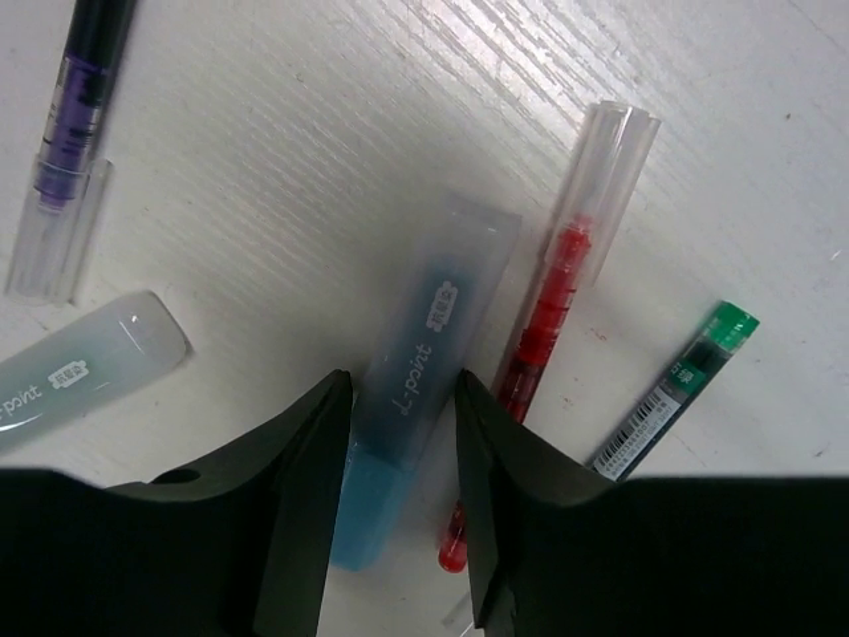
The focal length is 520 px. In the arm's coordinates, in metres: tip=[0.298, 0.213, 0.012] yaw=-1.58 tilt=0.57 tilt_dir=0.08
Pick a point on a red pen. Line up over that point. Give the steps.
Red pen: pixel (617, 132)
Spot straight below the gripper: (402, 384)
Gap right in the image ~ 0.052 m
Gap up in the image ~ 0.068 m
Image right, in the arm's axes = (cos(yaw), sin(yaw)) = (cos(-1.58), sin(-1.58)) = (-0.009, -1.000)
Image up, in the arm's axes = (-sin(yaw), cos(yaw)) = (1.000, -0.009)
Move = gap right * image right + gap up * image up = 0.052 * (-0.009, -1.000) + 0.068 * (1.000, -0.009) = (0.068, -0.053) m
Goal = tip + move = (0.298, 0.213) + (0.068, -0.053) = (0.366, 0.160) m
Length of the move = sqrt(0.068**2 + (-0.053)**2) = 0.086 m
Already lined up (within 0.02 m)? 0.086 >= 0.02, so no
